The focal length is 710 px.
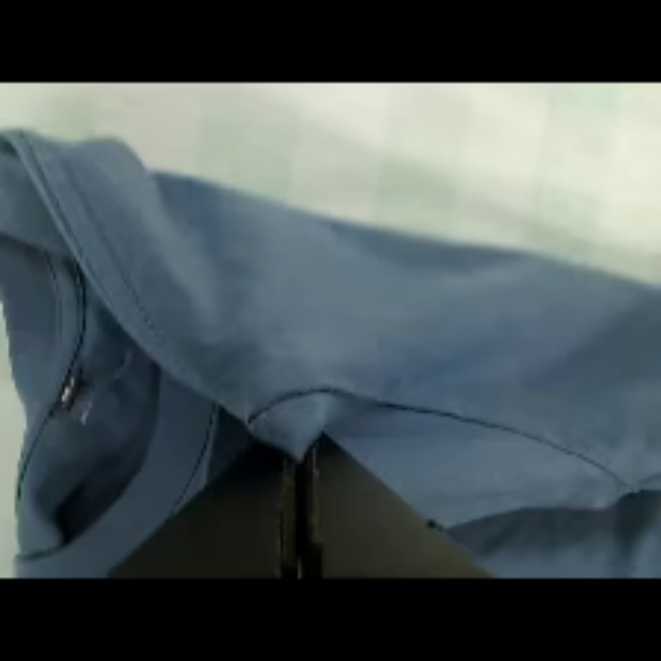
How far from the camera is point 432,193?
0.301m

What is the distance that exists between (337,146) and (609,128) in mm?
134

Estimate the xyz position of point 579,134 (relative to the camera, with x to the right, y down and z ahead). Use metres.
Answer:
(0.123, -0.094, 0.321)

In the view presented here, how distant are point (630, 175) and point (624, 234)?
27mm

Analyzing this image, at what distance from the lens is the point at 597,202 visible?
327 millimetres

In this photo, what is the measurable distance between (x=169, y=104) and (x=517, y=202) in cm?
15.5

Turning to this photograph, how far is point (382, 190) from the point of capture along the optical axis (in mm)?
294

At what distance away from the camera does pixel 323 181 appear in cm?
28.5

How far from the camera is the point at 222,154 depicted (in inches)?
10.71

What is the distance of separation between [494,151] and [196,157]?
0.427ft

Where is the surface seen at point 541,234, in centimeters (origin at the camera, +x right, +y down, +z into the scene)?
(10.5, -4.9, 32.0)

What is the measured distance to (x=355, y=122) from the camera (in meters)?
0.286

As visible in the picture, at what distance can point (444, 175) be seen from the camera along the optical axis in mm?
302

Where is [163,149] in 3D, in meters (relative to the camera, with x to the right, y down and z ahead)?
(-0.054, -0.072, 0.265)

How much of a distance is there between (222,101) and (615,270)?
0.198 meters

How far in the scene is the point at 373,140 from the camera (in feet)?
0.952

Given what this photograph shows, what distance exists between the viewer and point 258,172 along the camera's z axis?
0.277 metres

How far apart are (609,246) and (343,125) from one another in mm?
142
